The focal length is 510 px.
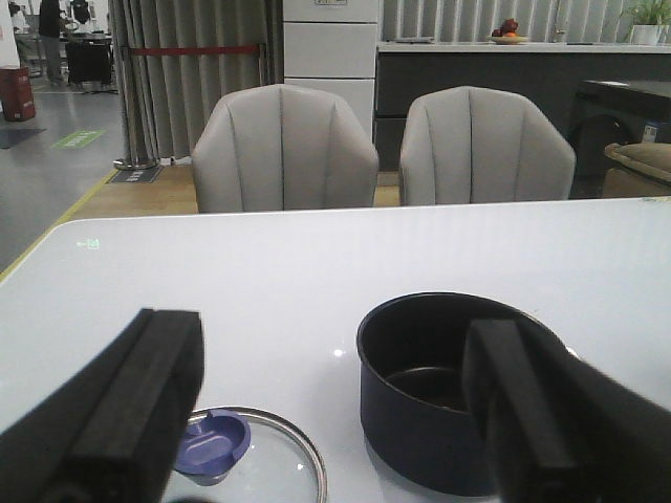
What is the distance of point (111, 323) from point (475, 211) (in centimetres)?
66.1

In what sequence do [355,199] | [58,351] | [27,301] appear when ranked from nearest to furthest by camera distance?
[58,351], [27,301], [355,199]

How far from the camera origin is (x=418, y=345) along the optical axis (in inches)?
20.50

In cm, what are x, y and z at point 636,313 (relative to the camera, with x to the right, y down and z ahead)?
(37.2, 10.6, 64.1)

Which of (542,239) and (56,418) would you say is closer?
(56,418)

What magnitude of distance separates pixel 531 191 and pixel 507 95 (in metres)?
0.280

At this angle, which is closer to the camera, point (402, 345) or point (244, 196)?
point (402, 345)

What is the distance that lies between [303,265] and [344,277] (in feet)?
0.226

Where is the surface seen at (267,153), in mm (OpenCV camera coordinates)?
(-186, -203, 1397)

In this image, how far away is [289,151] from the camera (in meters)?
1.414

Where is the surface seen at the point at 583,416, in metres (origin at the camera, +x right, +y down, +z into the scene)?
(0.037, 0.029, 0.078)

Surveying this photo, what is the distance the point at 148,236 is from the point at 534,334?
814 mm

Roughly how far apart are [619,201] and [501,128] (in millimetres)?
474

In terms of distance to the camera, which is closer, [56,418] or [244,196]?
[56,418]

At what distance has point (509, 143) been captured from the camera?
144.0 centimetres

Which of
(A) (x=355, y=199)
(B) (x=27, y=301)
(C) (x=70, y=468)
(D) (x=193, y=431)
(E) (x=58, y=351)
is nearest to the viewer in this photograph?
(C) (x=70, y=468)

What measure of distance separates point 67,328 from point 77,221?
348mm

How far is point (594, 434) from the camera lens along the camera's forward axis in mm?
76

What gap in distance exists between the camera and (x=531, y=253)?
80.7 centimetres

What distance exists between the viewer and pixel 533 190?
142.7 centimetres

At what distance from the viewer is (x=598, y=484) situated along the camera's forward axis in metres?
0.074

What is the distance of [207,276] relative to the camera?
0.715 meters

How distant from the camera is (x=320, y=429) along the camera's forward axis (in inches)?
17.78
